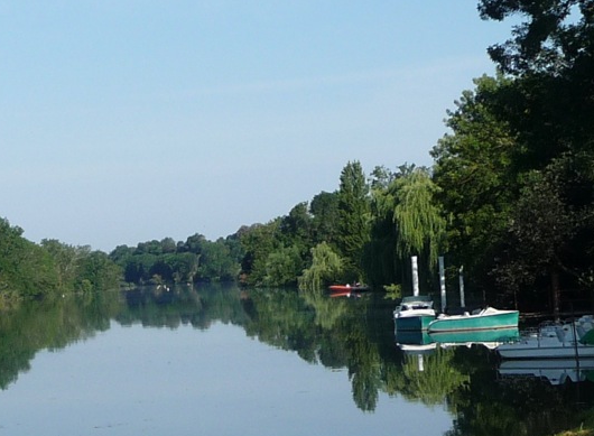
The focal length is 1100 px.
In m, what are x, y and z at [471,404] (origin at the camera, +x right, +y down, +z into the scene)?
(4.12, 4.42, 26.28)

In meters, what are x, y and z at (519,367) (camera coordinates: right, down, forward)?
(6.41, 4.32, 32.20)

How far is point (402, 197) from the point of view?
65823 mm

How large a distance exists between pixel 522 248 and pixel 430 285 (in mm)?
24049

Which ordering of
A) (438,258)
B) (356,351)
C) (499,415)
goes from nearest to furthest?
1. (499,415)
2. (356,351)
3. (438,258)

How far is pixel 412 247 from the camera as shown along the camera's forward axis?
63.8m

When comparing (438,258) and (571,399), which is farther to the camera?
(438,258)

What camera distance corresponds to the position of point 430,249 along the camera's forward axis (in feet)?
207

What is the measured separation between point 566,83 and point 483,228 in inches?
1318

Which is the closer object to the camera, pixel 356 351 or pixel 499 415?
pixel 499 415

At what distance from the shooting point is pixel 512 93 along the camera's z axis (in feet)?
77.1

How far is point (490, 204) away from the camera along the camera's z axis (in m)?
54.6

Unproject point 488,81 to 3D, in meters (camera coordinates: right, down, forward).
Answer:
(9.36, -6.72, 55.08)

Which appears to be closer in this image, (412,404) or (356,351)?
(412,404)

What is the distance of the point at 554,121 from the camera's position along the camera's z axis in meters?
22.3

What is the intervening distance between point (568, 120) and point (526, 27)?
2.34m

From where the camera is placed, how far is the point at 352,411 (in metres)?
26.8

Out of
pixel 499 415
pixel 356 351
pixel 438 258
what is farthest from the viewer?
pixel 438 258

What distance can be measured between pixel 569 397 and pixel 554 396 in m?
0.53

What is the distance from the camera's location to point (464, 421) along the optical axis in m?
23.6

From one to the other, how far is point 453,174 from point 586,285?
10.9 metres

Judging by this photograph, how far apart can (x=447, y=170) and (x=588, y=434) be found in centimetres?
3670

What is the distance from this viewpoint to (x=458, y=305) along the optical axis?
6485 cm
